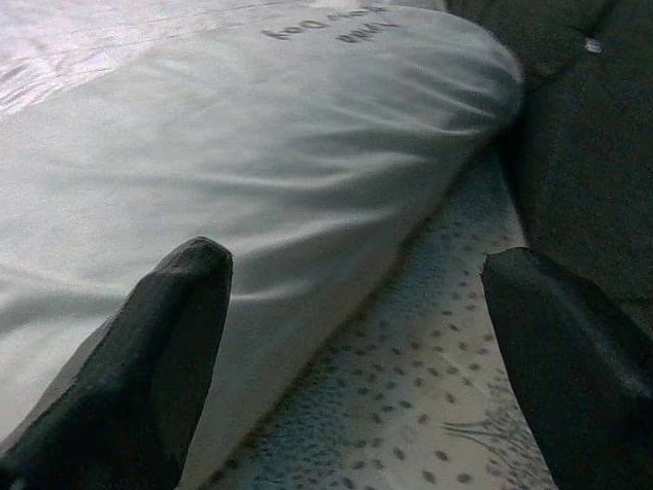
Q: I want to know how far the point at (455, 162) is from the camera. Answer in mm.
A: 356 millimetres.
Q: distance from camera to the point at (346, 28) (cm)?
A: 36.1 centimetres.
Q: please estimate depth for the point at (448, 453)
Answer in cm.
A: 26.3 centimetres.
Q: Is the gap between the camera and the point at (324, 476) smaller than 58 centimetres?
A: Yes.
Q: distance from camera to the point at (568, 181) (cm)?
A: 33.3 centimetres.
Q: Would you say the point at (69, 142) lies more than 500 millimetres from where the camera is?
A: No.
